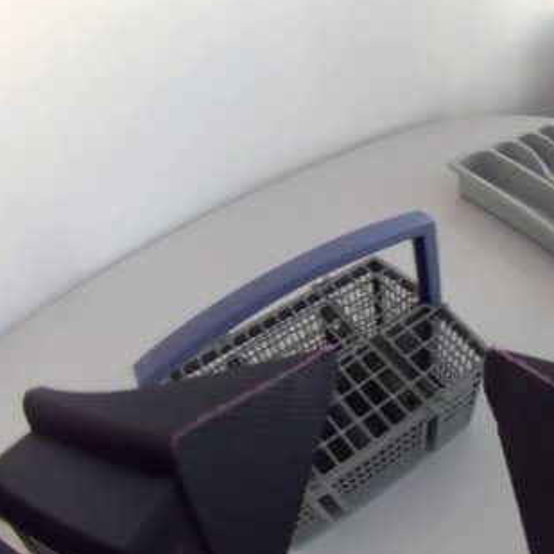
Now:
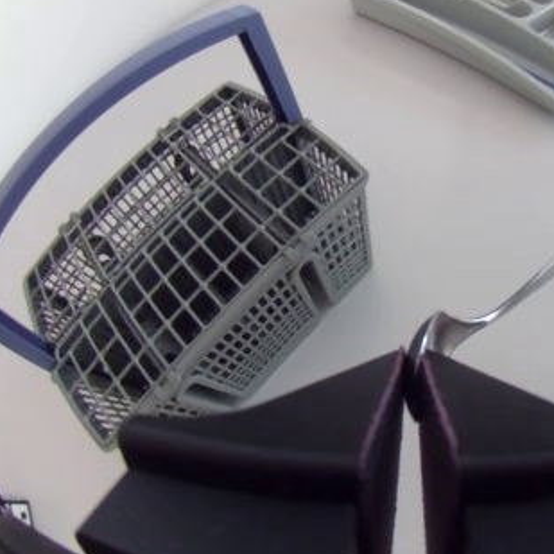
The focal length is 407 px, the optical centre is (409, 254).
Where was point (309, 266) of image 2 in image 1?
[435, 418]
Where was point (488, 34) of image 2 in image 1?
out of view
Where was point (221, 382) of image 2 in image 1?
[342, 497]
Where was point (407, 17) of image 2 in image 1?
[507, 206]
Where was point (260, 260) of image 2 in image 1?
[408, 409]
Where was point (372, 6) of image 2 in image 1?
[475, 191]
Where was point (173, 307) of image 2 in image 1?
[329, 432]
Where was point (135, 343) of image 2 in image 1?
hidden
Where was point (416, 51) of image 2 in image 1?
[512, 238]
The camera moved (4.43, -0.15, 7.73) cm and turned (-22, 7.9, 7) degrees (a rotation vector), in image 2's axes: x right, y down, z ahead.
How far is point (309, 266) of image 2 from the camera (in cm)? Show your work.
In image 1: (435, 418)
Lens distortion: too large to triangulate
Depth by eye ≈ 24.0 cm
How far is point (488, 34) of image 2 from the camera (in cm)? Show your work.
In image 1: out of view, so can't triangulate
Depth by eye ≈ 46.0 cm
